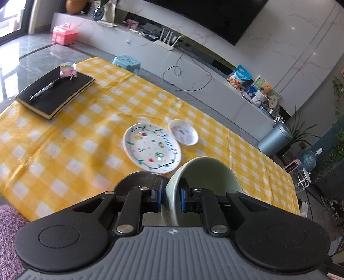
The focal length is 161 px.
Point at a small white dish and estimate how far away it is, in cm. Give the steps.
Pixel: (183, 131)
Edges: (171, 120), (195, 143)
Size in pixels = √((195 − 171)² + (143 − 120)²) = 33 px
Actual size ≈ 9.7 cm
Distance = focal length × actual size ÷ size in pixels = 161 × 9.7 ÷ 33 = 47.3 cm
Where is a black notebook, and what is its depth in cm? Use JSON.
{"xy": [55, 93], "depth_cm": 30.7}
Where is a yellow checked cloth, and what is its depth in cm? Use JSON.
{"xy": [75, 146], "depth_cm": 28.4}
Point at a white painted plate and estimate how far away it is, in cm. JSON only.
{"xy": [151, 147], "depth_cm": 37.5}
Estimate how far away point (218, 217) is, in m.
0.068
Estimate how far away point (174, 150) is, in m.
0.399
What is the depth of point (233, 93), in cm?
146.2
